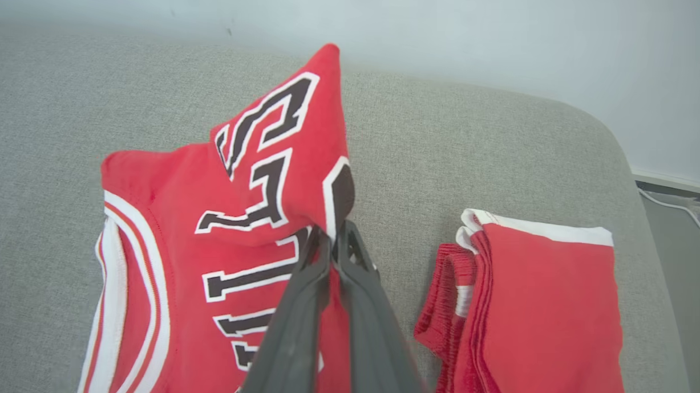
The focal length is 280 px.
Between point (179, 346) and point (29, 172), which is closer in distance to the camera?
point (179, 346)

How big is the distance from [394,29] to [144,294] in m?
0.440

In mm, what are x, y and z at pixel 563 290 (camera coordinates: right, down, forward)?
(150, 66, 195)

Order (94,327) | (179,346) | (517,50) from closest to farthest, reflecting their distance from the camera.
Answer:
(179,346) → (94,327) → (517,50)

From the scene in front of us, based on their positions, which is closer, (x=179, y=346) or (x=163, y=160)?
(x=179, y=346)

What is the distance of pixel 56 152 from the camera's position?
0.226 meters

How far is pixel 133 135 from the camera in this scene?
0.241 meters

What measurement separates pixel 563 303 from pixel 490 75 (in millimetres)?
392

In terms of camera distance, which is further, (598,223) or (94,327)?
(598,223)

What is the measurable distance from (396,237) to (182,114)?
0.741ft

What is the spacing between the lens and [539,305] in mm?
184

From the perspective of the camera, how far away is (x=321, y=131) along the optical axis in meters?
0.096

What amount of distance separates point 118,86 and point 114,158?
13.0 cm

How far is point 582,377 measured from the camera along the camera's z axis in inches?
7.33

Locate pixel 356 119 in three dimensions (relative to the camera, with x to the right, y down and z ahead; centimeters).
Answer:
(0.6, -7.7, 28.1)

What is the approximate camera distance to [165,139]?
0.243 metres

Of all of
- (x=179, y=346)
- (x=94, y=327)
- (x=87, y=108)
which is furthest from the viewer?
(x=87, y=108)

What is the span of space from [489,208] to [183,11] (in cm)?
52.1

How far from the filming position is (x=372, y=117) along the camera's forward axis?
0.286m

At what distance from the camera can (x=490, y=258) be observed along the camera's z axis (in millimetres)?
173

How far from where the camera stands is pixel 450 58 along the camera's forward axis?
1.461 feet

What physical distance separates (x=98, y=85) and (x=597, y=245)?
0.470 metres

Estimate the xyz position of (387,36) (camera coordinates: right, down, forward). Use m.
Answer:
(0.056, -0.244, 0.427)
